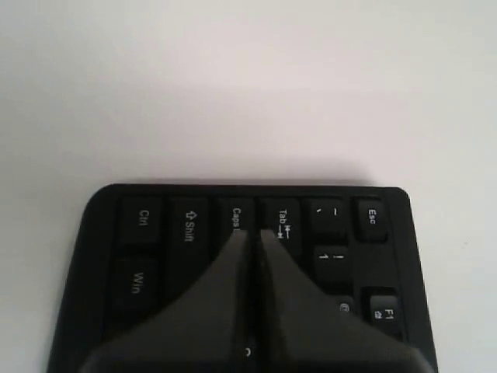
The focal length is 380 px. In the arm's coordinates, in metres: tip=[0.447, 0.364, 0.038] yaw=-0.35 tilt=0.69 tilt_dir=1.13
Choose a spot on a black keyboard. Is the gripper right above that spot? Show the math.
Black keyboard: pixel (149, 238)
Where the gripper would land: (239, 285)
Gap right in the picture ≈ -0.037 m
Gap up in the picture ≈ 0.015 m
Picture right, in the arm's axes = (cos(yaw), sin(yaw)) = (cos(-0.35), sin(-0.35)) = (0.939, -0.343)
Picture up, in the arm's axes = (-sin(yaw), cos(yaw)) = (0.343, 0.939)
Move = gap right * picture right + gap up * picture up = -0.037 * (0.939, -0.343) + 0.015 * (0.343, 0.939) = (-0.030, 0.027) m
Goal = tip + move = (0.447, 0.364) + (-0.030, 0.027) = (0.417, 0.391) m
Distance to move = sqrt((-0.030)^2 + 0.027^2) = 0.040 m
Lined up (within 0.02 m)? 0.040 >= 0.02, so no
